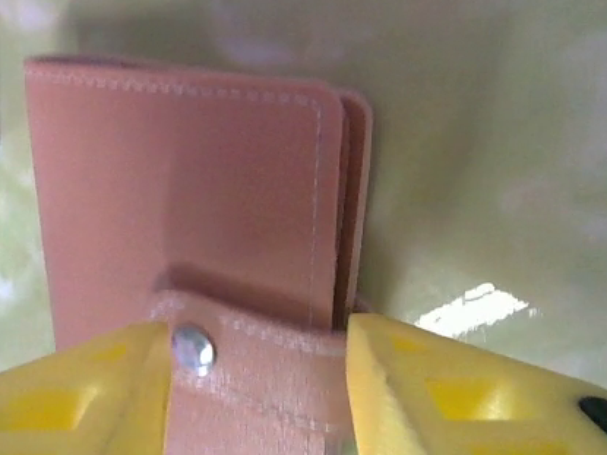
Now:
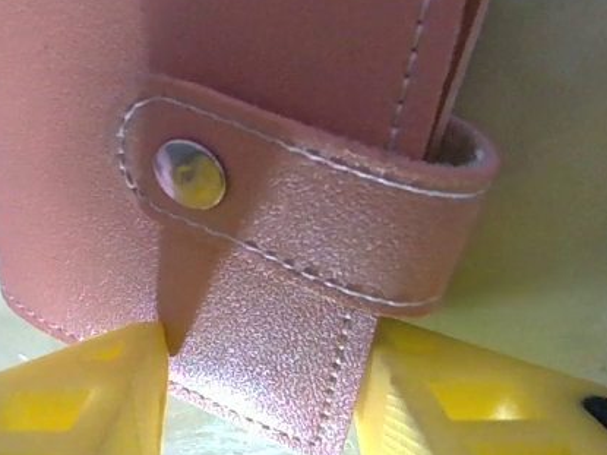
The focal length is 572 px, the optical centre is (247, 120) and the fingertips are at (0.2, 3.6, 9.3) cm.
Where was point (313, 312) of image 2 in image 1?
[281, 439]
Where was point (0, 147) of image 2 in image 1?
[67, 326]
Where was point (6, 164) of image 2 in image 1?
[70, 337]
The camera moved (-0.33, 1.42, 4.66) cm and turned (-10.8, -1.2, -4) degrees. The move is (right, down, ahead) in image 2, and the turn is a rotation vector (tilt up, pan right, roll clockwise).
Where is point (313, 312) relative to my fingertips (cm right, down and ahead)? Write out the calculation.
In image 1: (281, 439)
Lens distortion: small
Corrected for the turn = (281, 439) rotated by (10.8, 1.2, 4) degrees = (273, 312)
Shift in x = 273 - 313 = -40 px
Pixels from centre = 273 - 247 = 26 px
Depth = (focal length × move right - pixels from centre × move ahead) / shift = (572 × (-0.33) - 26 × 4.66) / (-40) = (-188.76 - 121.16) / (-40) = -309.92 / (-40) = 7.7 cm
Right of the camera = (x - centre x) × depth / focal length = (313 - 247) × 7.7 / 572 = 0.9 cm
Down from the camera = (y - centre y) × depth / focal length = (312 - 120) × 7.7 / 572 = 2.6 cm
From the fingertips = (right, down, depth) - fingertips = (0.9, 2.6, 7.7) - (0.2, 3.6, 9.3) = (0.7, -1.0, -1.6) cm
Is that point where the fingertips would close? maybe
